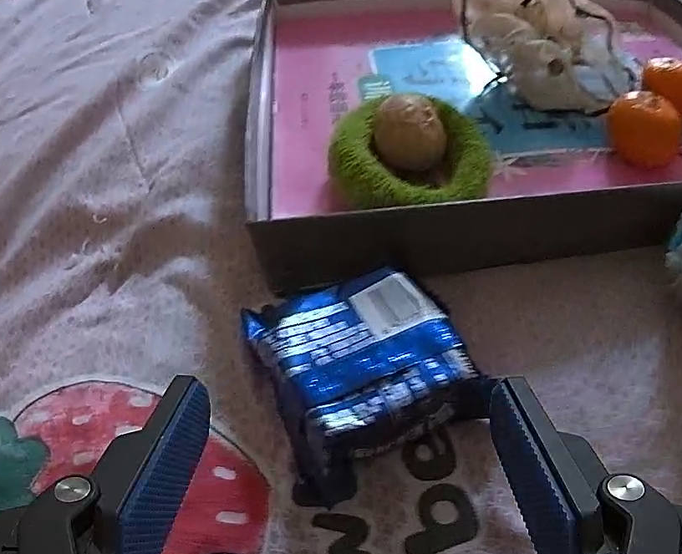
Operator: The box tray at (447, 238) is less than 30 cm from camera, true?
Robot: yes
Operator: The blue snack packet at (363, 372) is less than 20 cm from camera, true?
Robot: yes
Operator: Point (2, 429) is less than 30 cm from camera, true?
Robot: yes
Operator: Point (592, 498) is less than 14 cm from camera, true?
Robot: yes
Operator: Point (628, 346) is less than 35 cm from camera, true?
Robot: yes
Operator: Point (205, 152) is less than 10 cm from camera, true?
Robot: no
